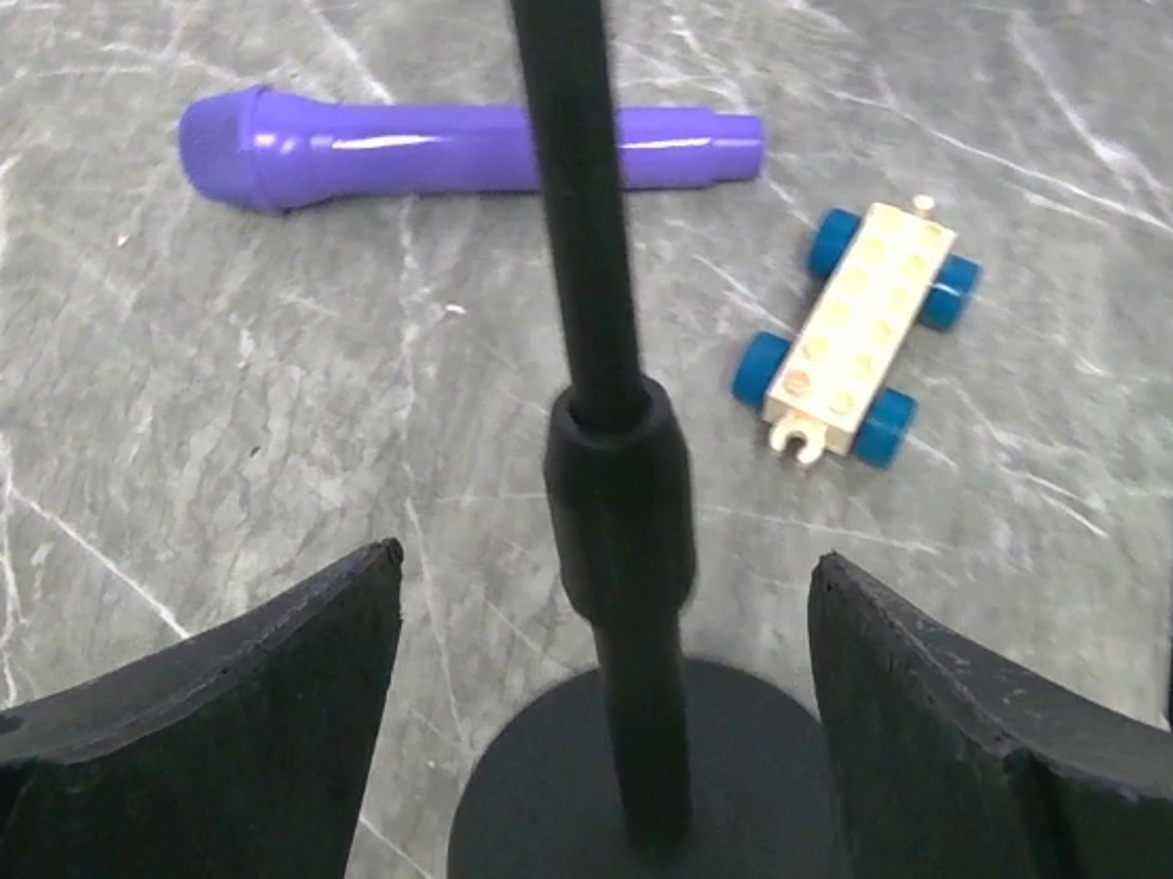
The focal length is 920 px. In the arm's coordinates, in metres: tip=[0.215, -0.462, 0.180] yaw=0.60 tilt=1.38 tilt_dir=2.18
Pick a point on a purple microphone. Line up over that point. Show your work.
Purple microphone: at (284, 153)
Spot straight below the gripper: (602, 566)
Gap right in the image ~ -0.142 m
Gap up in the image ~ 0.219 m
Image right, in the arm's axes = (cos(yaw), sin(yaw)) = (cos(0.60), sin(0.60)) = (0.825, 0.565)
Image up, in the arm's axes = (-sin(yaw), cos(yaw)) = (-0.565, 0.825)
Move = gap right * image right + gap up * image up = -0.142 * (0.825, 0.565) + 0.219 * (-0.565, 0.825) = (-0.241, 0.100) m
New position = tip + move = (0.215, -0.462) + (-0.241, 0.100) = (-0.026, -0.362) m
Length of the move = sqrt((-0.241)**2 + 0.100**2) = 0.261 m
Lined up before the move (within 0.02 m)? 0.261 >= 0.02, so no
